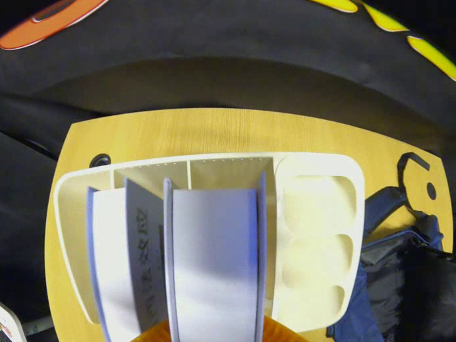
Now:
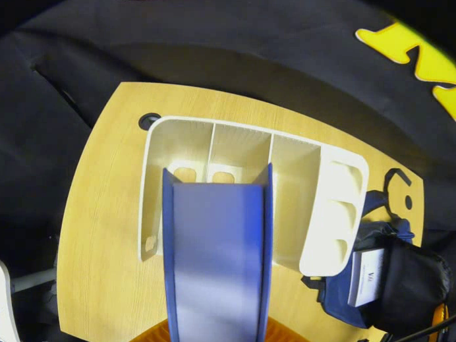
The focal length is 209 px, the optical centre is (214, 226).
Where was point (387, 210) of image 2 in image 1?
[409, 209]
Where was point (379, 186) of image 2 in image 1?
[392, 181]
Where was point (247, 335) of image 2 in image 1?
moved
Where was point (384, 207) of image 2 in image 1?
[404, 207]
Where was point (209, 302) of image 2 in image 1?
moved
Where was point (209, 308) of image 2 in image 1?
moved
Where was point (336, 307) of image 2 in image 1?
[352, 338]
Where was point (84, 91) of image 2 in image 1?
[50, 137]
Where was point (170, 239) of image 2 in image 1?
moved
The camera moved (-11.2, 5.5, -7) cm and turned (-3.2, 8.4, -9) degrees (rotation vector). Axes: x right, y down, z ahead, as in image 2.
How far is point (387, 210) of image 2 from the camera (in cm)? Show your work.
Match in image 1: (409, 209)
Lens distortion: too large to triangulate
Depth by eye: about 45.1 cm
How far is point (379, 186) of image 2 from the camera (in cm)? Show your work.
Match in image 1: (392, 181)
Lens distortion: too large to triangulate
Depth by eye: about 45.9 cm
